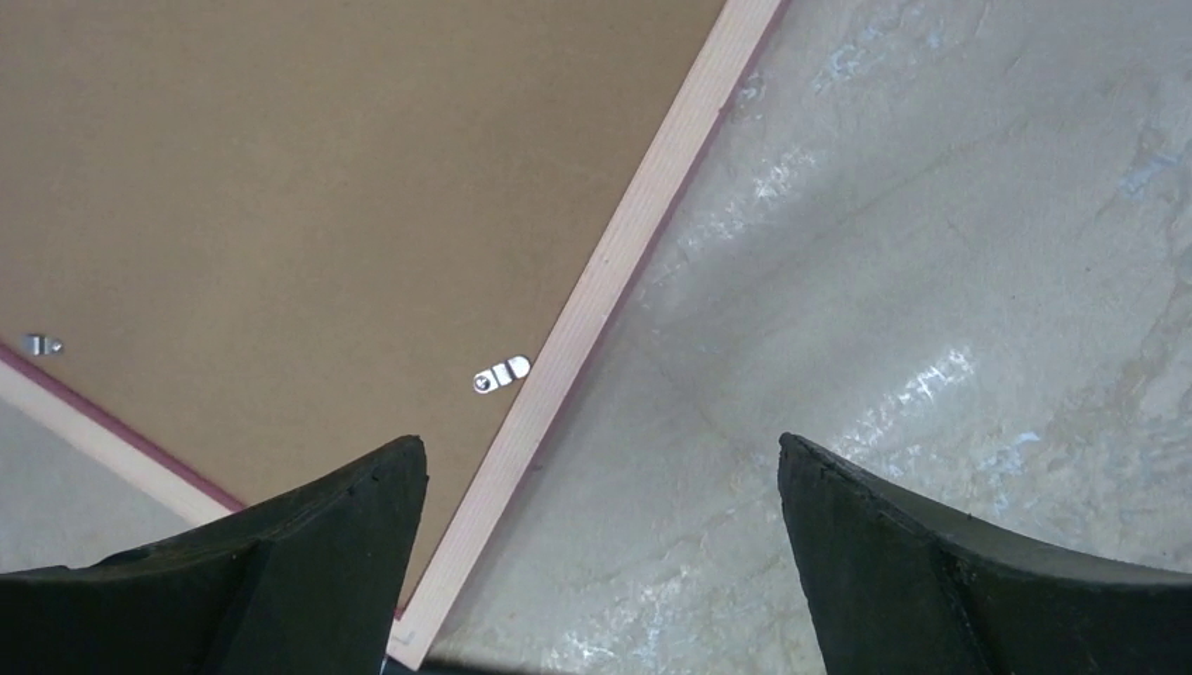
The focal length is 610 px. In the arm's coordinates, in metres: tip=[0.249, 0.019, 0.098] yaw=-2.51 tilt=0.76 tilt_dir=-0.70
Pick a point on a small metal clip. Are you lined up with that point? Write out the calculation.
Small metal clip: pixel (510, 369)
Spot straight below the gripper: (649, 397)
Offset right in the picture ≈ -0.051 m
Offset up in the picture ≈ 0.010 m
Picture right, in the arm's axes = (cos(yaw), sin(yaw)) = (cos(-2.51), sin(-2.51)) = (-0.807, -0.590)
Picture up, in the arm's axes = (-sin(yaw), cos(yaw)) = (0.590, -0.807)
Move = offset right × picture right + offset up × picture up = -0.051 × (-0.807, -0.590) + 0.010 × (0.590, -0.807) = (0.047, 0.022) m
Target = tip + move = (0.249, 0.019) + (0.047, 0.022) = (0.296, 0.041) m
Distance to move = √(0.047² + 0.022²) = 0.052 m
Lined up (within 0.02 m)? 0.052 ≥ 0.02, so no
